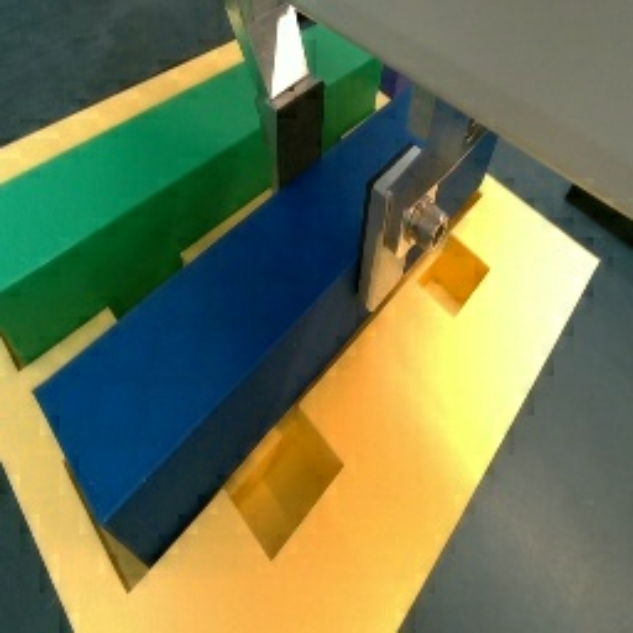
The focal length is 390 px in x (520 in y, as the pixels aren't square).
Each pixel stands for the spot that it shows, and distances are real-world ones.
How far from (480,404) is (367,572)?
6.4 cm

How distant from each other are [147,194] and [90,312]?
0.132ft

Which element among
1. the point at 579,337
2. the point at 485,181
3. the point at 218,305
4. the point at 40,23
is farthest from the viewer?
the point at 40,23

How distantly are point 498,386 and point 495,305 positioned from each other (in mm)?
32

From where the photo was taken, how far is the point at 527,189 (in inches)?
11.70

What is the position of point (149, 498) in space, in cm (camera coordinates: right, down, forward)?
(-3.8, 3.2, 9.2)

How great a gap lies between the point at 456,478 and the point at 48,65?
0.318 metres

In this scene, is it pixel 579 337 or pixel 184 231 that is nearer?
pixel 184 231

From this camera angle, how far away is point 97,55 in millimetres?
282

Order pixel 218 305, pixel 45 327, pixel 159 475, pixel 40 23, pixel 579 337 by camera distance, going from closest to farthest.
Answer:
pixel 159 475
pixel 218 305
pixel 45 327
pixel 579 337
pixel 40 23

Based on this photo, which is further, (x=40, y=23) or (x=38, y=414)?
(x=40, y=23)

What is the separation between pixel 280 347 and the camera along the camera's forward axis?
10.9 cm

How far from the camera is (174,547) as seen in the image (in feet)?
0.371

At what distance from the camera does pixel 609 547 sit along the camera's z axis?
0.586 feet

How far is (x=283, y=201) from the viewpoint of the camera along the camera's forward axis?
0.445 feet

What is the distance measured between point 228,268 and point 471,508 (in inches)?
5.57

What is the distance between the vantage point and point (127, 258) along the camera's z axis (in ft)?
0.479

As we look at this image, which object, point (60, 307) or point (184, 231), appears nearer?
point (60, 307)

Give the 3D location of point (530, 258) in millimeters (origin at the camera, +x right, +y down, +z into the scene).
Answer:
(105, -22, 183)

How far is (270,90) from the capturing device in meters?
0.125

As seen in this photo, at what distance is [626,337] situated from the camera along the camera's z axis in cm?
23.8

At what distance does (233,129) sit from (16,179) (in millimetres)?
81

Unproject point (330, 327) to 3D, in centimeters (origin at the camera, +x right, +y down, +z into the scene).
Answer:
(0.7, 0.2, 13.0)
